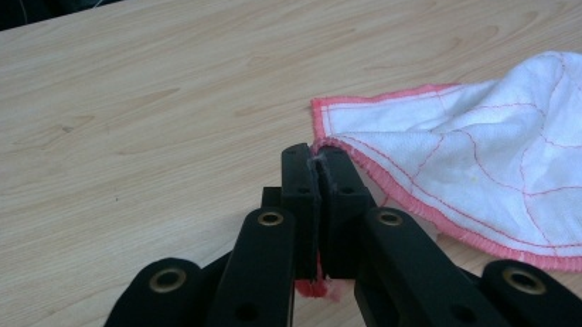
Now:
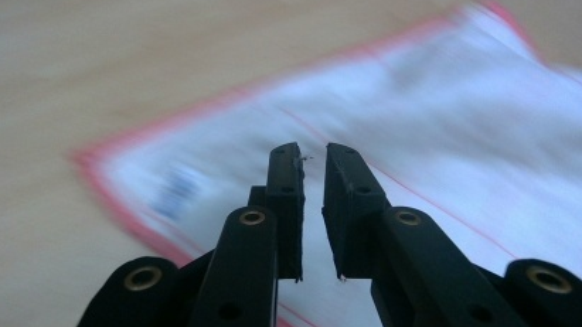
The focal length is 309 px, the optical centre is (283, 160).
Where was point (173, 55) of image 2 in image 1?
[273, 73]
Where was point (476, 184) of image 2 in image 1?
[535, 171]
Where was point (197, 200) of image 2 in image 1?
hidden
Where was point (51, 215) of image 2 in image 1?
[196, 181]
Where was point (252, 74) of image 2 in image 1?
[336, 85]
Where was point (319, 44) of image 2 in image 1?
[390, 62]
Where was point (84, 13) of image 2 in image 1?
[206, 44]
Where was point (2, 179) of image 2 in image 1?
[162, 156]
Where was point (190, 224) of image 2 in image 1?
hidden
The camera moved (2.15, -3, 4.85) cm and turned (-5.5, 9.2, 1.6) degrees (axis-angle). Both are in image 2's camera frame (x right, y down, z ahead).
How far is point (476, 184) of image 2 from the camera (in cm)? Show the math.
Match in image 1: (535, 171)
Lens distortion: small
Corrected for the turn = (535, 171) rotated by (5.5, -9.2, -1.6) degrees = (462, 136)
Disparity in y = 136 - 184 = -48 px
Pixels from centre = 136 - 160 = -24 px
Depth = (focal length · move down - pixels from centre · move ahead) / disparity = (309 · (-3) - (-24) · 4.85) / (-48) = (-927 - (-116.4)) / (-48) = -810.6 / (-48) = 16.9 cm
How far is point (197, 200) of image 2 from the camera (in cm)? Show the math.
Match in image 1: hidden, so can't triangulate
Depth by eye ≈ 15.5 cm
